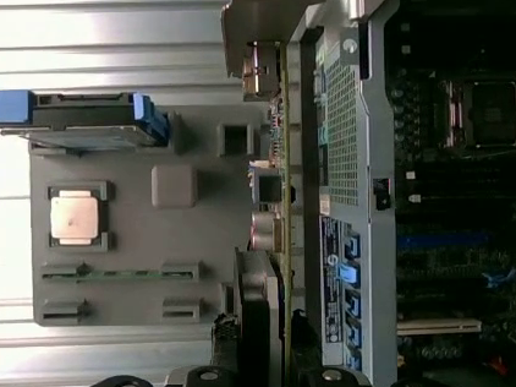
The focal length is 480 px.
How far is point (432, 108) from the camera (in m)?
0.450
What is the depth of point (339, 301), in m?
0.454
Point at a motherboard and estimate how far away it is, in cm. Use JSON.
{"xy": [511, 105], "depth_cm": 44.9}
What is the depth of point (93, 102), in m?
0.308
